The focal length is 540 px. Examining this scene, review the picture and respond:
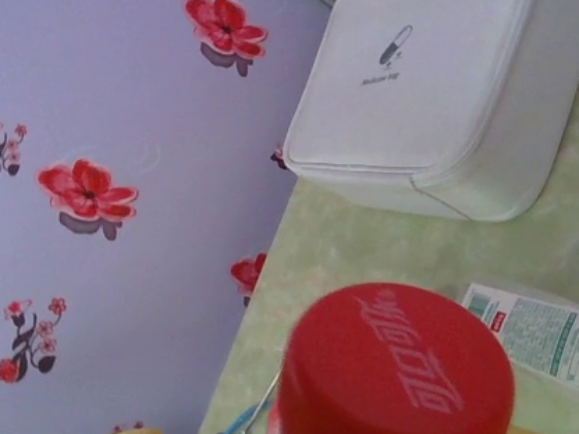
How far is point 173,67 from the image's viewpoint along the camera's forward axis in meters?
0.69

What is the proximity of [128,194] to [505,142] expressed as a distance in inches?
18.30

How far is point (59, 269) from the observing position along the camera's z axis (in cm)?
65.4

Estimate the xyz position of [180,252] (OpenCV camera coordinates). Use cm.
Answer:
(-14.5, 4.8, 72.5)

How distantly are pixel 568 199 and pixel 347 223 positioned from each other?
0.25 m

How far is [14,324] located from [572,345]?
0.60 meters

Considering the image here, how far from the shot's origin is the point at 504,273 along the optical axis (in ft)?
1.35

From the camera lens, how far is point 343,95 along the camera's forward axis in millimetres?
515

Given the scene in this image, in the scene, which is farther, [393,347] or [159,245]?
[159,245]

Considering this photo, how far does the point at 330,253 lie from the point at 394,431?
537mm

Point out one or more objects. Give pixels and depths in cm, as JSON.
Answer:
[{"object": "red cap", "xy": [395, 397], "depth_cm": 6.6}]

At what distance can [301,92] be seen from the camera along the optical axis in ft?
2.54

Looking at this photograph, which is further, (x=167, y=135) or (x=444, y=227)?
(x=167, y=135)

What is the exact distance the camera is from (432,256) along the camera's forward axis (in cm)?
47.8

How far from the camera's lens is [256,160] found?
759 millimetres

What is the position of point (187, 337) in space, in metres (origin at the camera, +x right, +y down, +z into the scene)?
(-0.141, 0.166, 0.745)

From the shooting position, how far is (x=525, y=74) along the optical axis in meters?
0.38
